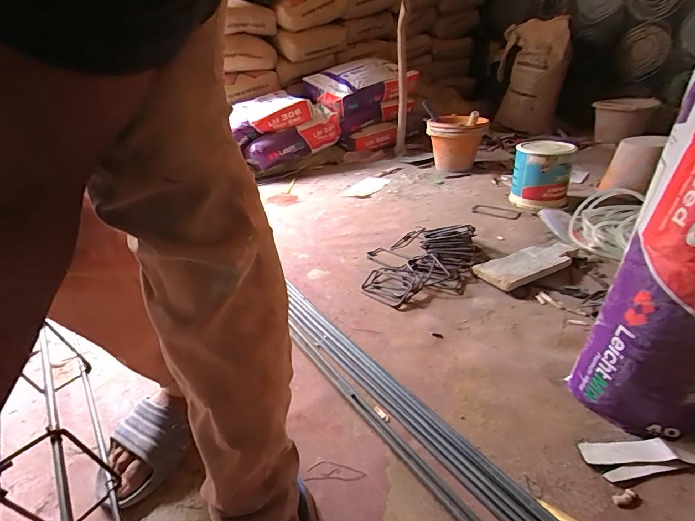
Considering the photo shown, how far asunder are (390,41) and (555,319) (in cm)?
229.4

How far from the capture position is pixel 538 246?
1.060 metres

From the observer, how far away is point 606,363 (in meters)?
0.536

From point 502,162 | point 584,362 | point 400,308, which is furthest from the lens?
point 502,162

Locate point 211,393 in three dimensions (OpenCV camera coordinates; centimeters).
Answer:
(-11.2, 11.0, 31.8)

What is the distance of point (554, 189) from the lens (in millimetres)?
1318

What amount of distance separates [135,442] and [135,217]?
434 millimetres

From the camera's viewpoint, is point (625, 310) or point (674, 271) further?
point (625, 310)

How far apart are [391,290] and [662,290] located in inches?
20.85

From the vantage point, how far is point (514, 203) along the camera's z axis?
55.69 inches

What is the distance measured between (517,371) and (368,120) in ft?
6.187

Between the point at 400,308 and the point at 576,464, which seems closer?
the point at 576,464

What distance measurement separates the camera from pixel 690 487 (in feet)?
1.547

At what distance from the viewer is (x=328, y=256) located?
1.080m

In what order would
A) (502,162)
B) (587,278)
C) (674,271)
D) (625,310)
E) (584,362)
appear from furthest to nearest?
(502,162), (587,278), (584,362), (625,310), (674,271)

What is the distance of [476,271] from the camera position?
96.5 cm

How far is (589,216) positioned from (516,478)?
922mm

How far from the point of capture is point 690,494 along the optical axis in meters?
0.466

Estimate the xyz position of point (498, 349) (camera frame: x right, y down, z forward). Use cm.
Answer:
(28.1, 16.6, 71.9)

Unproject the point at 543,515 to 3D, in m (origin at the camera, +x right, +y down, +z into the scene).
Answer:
(0.226, 0.295, 0.445)

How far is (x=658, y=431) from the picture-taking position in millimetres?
532

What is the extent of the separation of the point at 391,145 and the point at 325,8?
882mm

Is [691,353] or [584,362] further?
[584,362]
